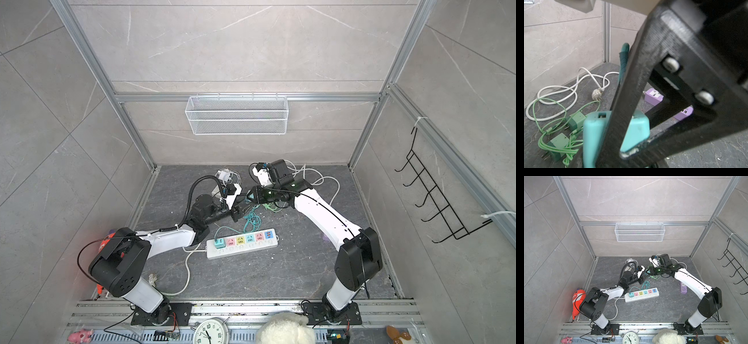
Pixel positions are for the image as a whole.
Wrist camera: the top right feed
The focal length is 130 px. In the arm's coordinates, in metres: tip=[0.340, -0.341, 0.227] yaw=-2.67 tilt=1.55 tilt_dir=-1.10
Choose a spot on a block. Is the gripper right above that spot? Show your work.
Block: pixel (593, 128)
Going straight down, the gripper lands at: (618, 156)
Offset right in the image ≈ -0.015 m
Offset up in the image ≈ -0.005 m, ignoring height (the point only appears above the landing spot because of the viewpoint)
Image right, in the arm's axes = (cos(yaw), sin(yaw)) = (cos(-2.67), sin(-2.67)) = (-0.891, -0.454)
Image up, in the arm's axes = (-sin(yaw), cos(yaw)) = (0.454, -0.891)
Move = offset right × image right + offset up × image up = -0.015 × (-0.891, -0.454) + (-0.005) × (0.454, -0.891) = (0.011, 0.011) m
Target = tip + move = (0.340, -0.341) + (0.011, 0.011) = (0.351, -0.330) m
Length of the move = √(0.011² + 0.011²) = 0.016 m
Lined up (within 0.02 m)? 0.016 < 0.02, so yes
